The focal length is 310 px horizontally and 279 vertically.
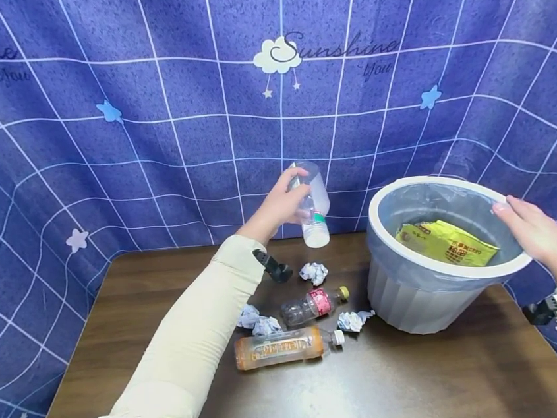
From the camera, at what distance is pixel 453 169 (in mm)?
789

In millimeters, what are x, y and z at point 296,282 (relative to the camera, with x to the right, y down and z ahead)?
(44, 204, 780)

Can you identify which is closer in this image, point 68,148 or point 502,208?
point 502,208

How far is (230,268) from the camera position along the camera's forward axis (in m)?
0.43

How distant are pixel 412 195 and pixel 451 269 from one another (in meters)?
0.23

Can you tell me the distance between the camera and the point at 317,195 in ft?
2.01

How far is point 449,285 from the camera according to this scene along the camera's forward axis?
18.78 inches

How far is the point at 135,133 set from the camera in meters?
0.62

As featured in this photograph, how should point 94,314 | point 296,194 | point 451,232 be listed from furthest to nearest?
point 94,314 → point 451,232 → point 296,194

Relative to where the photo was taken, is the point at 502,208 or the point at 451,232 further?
the point at 451,232

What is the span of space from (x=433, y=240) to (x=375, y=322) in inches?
9.33

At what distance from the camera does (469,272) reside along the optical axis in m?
0.46

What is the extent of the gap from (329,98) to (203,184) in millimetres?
332

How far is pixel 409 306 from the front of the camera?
1.896ft

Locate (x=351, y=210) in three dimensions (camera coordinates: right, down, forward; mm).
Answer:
(182, 4, 780)

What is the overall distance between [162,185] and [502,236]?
71.2 centimetres

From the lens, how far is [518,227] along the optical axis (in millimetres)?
454

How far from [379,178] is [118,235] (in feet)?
2.33

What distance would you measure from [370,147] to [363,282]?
363 millimetres

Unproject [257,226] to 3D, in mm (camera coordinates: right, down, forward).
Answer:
(-31, 29, 472)

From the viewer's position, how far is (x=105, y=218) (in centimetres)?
81.6

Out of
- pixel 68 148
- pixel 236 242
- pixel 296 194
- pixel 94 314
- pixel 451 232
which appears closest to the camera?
pixel 236 242

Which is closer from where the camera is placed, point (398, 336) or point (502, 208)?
point (502, 208)
